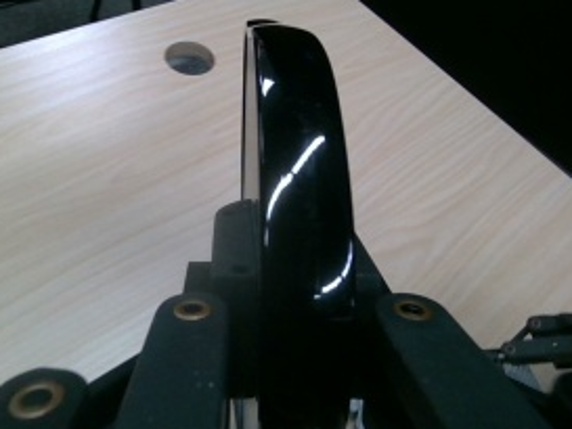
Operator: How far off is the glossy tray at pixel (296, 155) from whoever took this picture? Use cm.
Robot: It's about 7.3 cm away.
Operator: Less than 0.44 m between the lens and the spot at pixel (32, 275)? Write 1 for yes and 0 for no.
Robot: 1
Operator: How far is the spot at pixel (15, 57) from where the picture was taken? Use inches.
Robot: Roughly 14.9 in from the viewpoint.
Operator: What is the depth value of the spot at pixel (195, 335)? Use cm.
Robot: Maybe 6.6 cm.
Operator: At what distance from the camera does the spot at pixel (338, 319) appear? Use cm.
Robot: The spot at pixel (338, 319) sits about 7.2 cm away.
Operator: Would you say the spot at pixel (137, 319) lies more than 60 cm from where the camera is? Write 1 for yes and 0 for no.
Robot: 0
